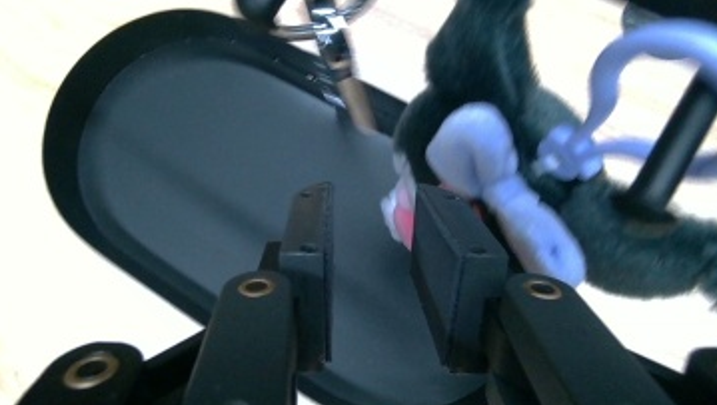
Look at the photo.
Report the depth value at the tray at (66,136).
Answer:
It's roughly 25.7 cm from the lens.
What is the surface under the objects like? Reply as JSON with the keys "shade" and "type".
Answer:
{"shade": "light", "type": "tabletop"}
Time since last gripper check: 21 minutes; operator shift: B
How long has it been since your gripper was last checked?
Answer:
21 minutes
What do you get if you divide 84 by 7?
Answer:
Dividing 84 by 7 gives 12.
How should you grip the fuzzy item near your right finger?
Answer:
Gently, by its soft body
Q: distance between pixel (532,26) and the tray at (66,136)?
Answer:
About 29.4 cm, straight-line.
What's the depth to pixel (554,296)?
Answer:
Its depth is about 7.1 cm.
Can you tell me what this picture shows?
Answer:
My two black gripper fingers are open above a dark oval tray, with a dark fuzzy plush toy with lilac parts and a metal clasp beside it on a pale surface.
